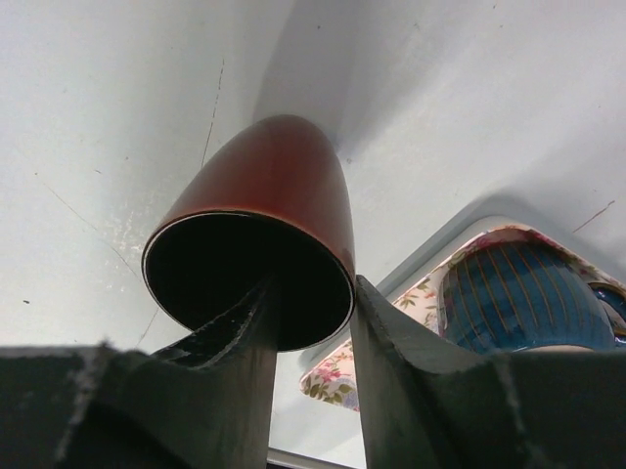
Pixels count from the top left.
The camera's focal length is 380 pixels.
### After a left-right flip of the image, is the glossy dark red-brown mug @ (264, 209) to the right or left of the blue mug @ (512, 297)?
right

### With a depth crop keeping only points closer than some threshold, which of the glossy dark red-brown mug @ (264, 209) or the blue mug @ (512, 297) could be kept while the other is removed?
the glossy dark red-brown mug

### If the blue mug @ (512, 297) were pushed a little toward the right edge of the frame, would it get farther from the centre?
yes

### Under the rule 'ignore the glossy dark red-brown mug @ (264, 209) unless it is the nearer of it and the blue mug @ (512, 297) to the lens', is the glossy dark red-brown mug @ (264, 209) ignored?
no

